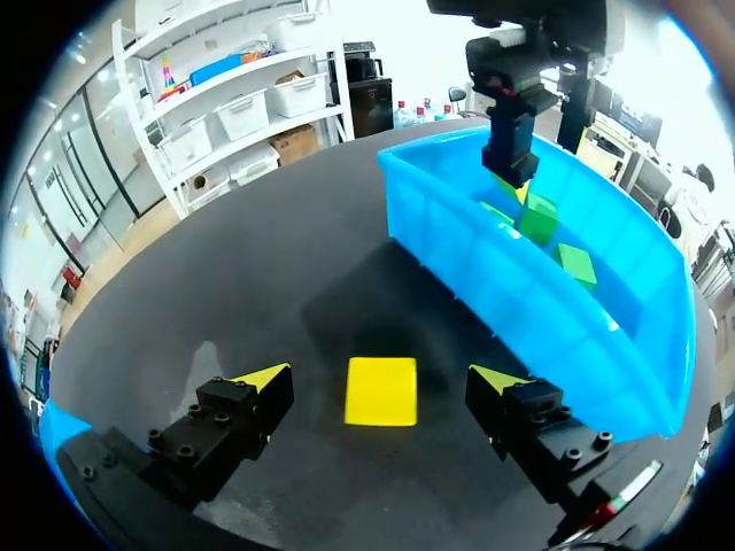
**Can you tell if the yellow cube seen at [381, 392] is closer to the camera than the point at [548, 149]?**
yes

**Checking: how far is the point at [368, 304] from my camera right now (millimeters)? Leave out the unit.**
158

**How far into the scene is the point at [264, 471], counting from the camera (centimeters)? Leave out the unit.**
9.4

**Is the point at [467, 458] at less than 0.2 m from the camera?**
yes

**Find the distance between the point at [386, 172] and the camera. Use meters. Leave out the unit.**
0.139

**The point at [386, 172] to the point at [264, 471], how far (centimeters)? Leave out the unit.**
19.4

